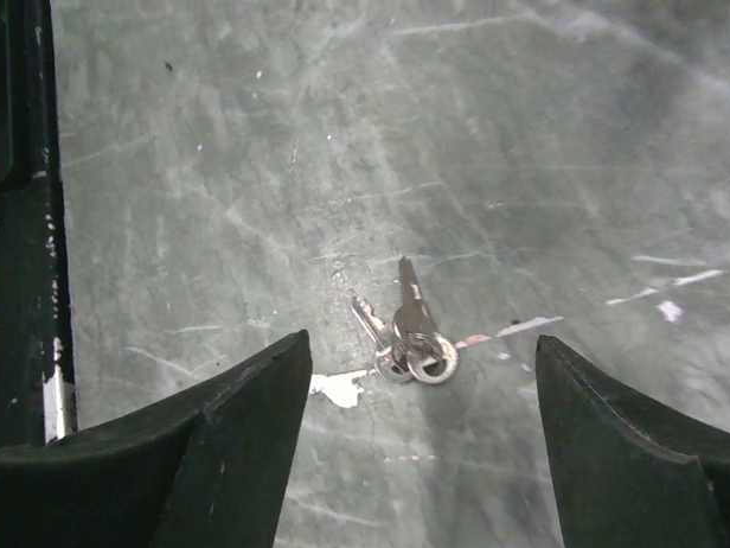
Prompt: depth from camera for the small key at (391,370)
Response: approximately 7.9 inches

Prompt: Lateral shift needed to align the end effector with the small key at (391,370)?
Response: left by 0.5 inches

